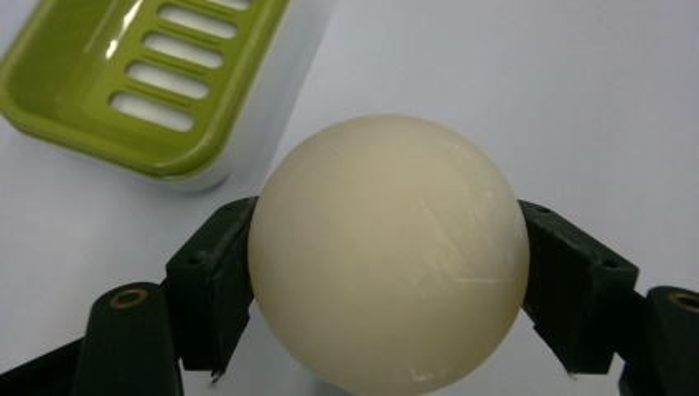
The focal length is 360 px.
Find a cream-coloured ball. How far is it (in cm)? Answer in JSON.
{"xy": [389, 245], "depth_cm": 7.4}
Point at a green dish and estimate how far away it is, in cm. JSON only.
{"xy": [127, 71], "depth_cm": 16.9}
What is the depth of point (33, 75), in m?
0.145
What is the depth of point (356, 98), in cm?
18.3
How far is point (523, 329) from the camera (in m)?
0.159
